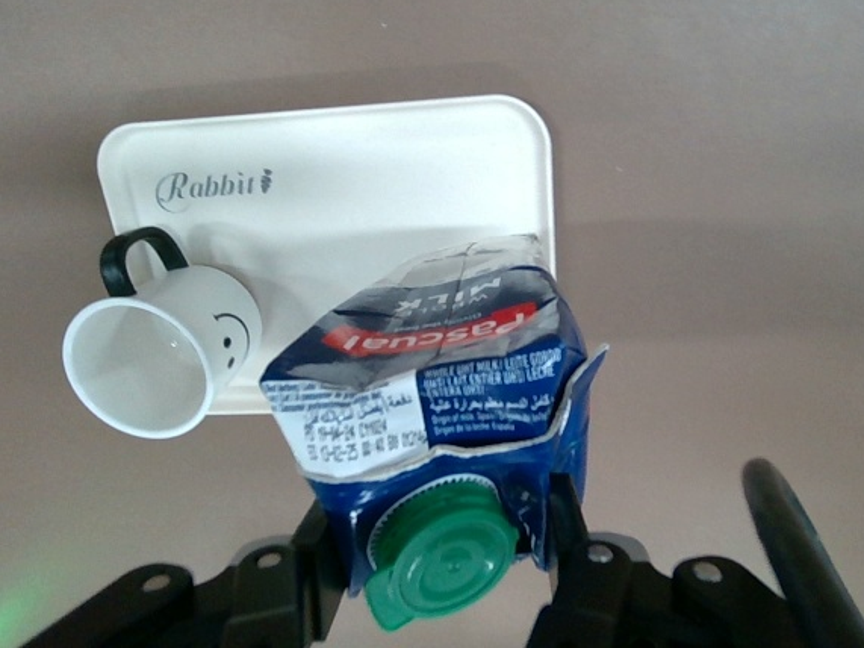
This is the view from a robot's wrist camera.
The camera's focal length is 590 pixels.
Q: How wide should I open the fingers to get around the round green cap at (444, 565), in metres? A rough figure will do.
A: About 0.03 m.
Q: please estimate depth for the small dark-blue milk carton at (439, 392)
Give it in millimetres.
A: About 123 mm.
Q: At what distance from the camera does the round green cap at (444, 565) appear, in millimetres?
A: About 128 mm.
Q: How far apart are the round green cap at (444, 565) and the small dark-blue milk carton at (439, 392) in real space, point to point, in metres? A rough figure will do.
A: About 0.04 m.
